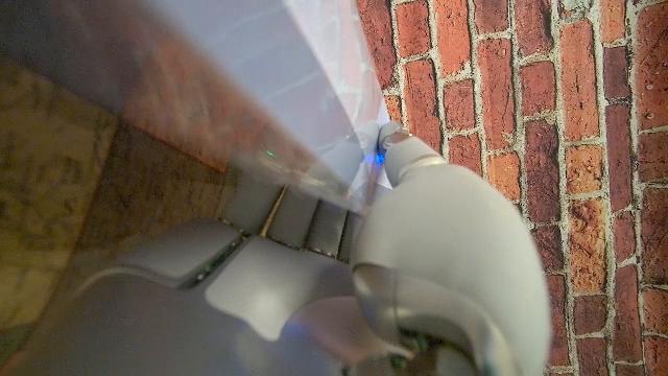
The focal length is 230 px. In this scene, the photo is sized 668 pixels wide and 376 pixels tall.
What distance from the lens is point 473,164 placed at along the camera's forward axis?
0.448 metres

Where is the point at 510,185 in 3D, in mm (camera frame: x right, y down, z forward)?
(332, -20, 447)

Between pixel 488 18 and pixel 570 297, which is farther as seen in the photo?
pixel 570 297

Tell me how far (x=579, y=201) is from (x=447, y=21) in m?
0.398

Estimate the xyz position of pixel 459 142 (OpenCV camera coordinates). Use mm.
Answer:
(233, -95, 445)

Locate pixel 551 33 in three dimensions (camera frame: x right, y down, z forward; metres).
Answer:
(0.376, -0.264, 0.408)

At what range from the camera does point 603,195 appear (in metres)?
0.436

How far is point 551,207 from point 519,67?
250 millimetres

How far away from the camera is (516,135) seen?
0.435 meters

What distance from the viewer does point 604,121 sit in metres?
0.422

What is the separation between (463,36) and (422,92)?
11.2 centimetres

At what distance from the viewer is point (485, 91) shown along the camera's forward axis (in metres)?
0.429

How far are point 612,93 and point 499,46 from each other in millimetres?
218

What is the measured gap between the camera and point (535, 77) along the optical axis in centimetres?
41.9

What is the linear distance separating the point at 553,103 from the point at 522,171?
121mm

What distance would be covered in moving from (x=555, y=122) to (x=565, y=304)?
335 mm

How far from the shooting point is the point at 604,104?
1.374 ft

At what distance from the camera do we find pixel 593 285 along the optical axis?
458 millimetres

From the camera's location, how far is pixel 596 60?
1.348 ft
